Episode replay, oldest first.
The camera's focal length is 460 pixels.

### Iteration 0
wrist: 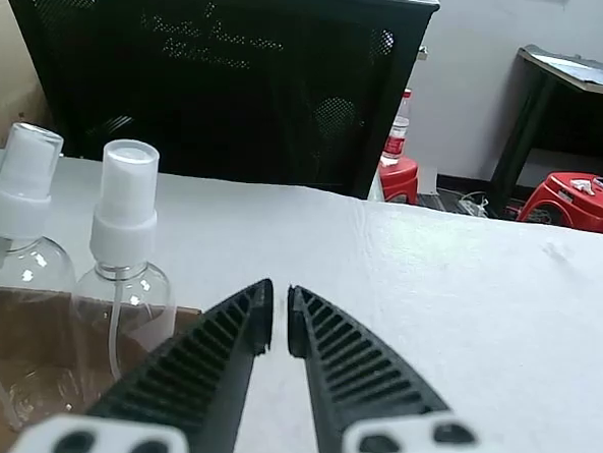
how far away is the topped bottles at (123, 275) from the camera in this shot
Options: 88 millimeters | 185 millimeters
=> 185 millimeters
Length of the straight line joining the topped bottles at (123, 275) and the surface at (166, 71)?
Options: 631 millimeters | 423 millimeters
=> 423 millimeters

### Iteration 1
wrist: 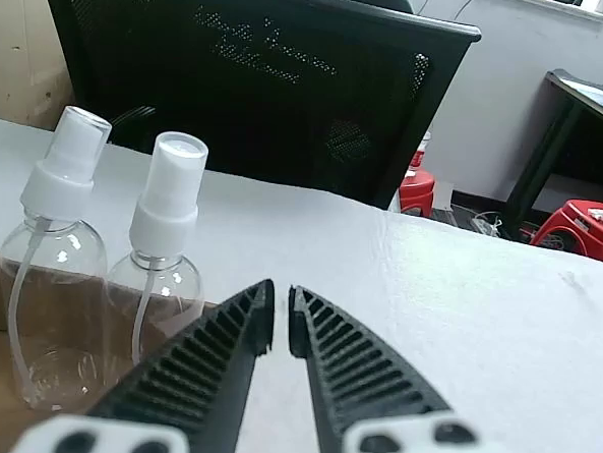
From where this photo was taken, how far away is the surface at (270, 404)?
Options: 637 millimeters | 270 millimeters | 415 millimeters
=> 270 millimeters
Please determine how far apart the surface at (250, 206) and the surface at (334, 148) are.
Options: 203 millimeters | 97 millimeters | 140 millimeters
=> 203 millimeters
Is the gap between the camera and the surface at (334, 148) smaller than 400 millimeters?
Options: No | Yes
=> No
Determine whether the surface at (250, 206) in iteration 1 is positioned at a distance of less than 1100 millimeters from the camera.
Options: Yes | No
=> Yes
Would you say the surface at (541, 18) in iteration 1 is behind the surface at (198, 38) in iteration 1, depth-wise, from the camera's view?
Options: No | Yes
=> Yes
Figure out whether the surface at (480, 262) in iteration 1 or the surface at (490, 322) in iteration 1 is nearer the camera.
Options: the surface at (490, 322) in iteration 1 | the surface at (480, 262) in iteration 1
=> the surface at (490, 322) in iteration 1
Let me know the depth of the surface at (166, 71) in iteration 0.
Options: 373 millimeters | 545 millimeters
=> 545 millimeters
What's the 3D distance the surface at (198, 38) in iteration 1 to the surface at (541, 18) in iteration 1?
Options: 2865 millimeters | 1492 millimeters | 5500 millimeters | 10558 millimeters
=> 1492 millimeters
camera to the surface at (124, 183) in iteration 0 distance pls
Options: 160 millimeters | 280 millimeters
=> 160 millimeters
